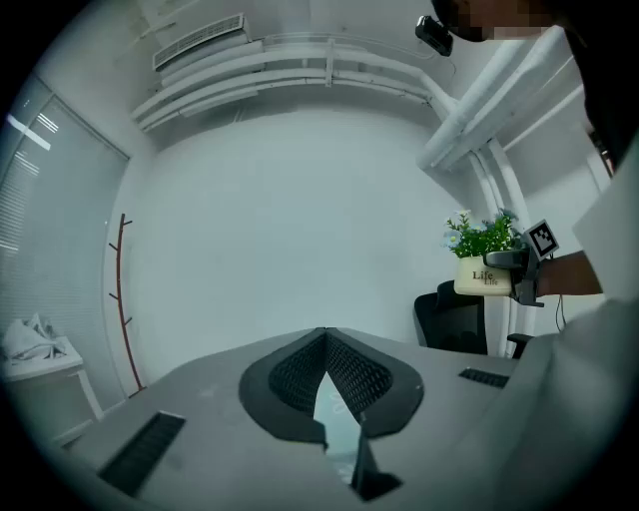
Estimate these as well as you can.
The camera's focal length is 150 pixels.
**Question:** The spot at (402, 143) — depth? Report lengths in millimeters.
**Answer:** 1003 millimeters

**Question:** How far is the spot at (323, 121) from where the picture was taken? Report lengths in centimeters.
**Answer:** 100.5 centimeters

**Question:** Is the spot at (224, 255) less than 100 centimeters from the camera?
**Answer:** Yes

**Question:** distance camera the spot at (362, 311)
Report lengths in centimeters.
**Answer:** 80.0 centimeters

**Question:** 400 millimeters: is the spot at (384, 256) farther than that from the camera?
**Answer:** Yes

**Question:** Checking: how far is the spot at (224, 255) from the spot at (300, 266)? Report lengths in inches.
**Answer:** 18.3 inches

